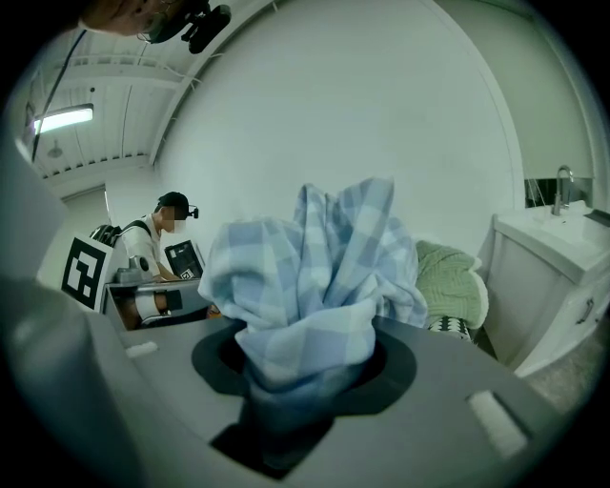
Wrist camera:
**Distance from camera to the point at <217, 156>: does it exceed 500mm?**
Yes.

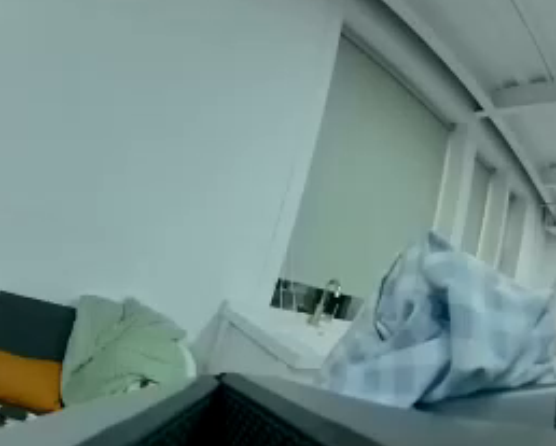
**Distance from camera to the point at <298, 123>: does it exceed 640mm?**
Yes.

